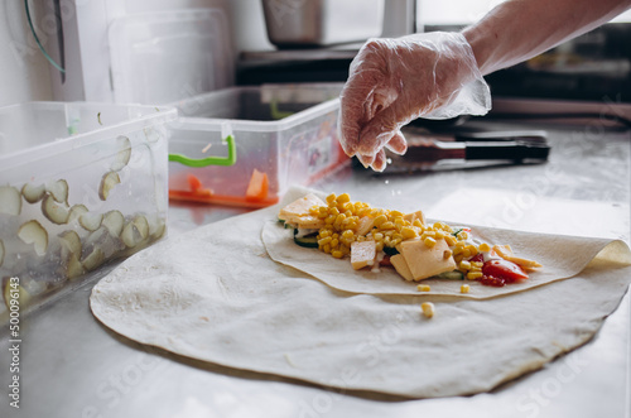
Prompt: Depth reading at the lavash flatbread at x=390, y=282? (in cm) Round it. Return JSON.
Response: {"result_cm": 71}

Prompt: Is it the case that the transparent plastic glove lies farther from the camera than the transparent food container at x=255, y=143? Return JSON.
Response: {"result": false}

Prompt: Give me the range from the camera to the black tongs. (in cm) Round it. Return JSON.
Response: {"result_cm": 102}

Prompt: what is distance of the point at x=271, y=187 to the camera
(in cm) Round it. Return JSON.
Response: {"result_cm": 89}

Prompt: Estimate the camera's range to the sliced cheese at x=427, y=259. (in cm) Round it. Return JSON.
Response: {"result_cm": 71}

